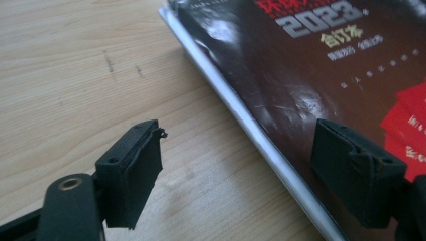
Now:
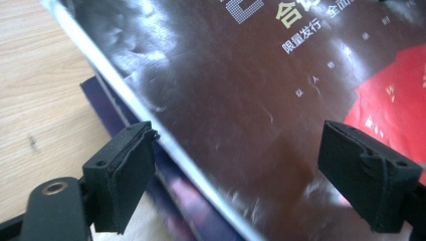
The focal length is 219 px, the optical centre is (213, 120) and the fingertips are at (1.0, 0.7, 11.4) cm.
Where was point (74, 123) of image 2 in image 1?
[168, 59]
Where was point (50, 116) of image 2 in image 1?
[149, 53]
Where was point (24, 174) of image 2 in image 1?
[136, 91]
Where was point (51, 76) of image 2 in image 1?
[146, 24]
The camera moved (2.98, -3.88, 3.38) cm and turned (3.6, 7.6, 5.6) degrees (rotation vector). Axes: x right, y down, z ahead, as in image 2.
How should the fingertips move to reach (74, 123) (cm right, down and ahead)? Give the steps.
Same point in image 1: (168, 59)
Lens distortion: small
With the camera's turn undone = (168, 59) rotated by (-3.6, -7.6, -5.6) degrees = (132, 78)
Parallax in x = 132 - 74 = 58 px
Pixels from centre = 132 - 213 = -81 px
Depth = (focal length * move right - pixels from centre * move ahead) / parallax = (219 * 2.98 - (-81) * 3.38) / 58 = (652.62 - (-273.78)) / 58 = 926.4 / 58 = 16.0 cm
Right of the camera = (x - centre x) * depth / focal length = (74 - 213) * 16.0 / 219 = -10.2 cm
Down from the camera = (y - centre y) * depth / focal length = (123 - 120) * 16.0 / 219 = 0.2 cm
From the fingertips = (right, down, depth) - fingertips = (-10.2, 0.2, 16.0) - (1.0, 0.7, 11.4) = (-11.2, -0.5, 4.6) cm
Would the fingertips close on that exact spot? no
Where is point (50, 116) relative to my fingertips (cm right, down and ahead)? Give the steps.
Same point in image 1: (149, 53)
Lens distortion: small
With the camera's turn undone = (149, 53) rotated by (-3.6, -7.6, -5.6) degrees = (111, 73)
Parallax in x = 111 - 50 = 61 px
Pixels from centre = 111 - 213 = -102 px
Depth = (focal length * move right - pixels from centre * move ahead) / parallax = (219 * 2.98 - (-102) * 3.38) / 61 = (652.62 - (-344.76)) / 61 = 997.38 / 61 = 16.4 cm
Right of the camera = (x - centre x) * depth / focal length = (50 - 213) * 16.4 / 219 = -12.2 cm
Down from the camera = (y - centre y) * depth / focal length = (116 - 120) * 16.4 / 219 = -0.3 cm
From the fingertips = (right, down, depth) - fingertips = (-12.2, -0.3, 16.4) - (1.0, 0.7, 11.4) = (-13.2, -1.0, 5.0) cm
Would the fingertips close on that exact spot? no
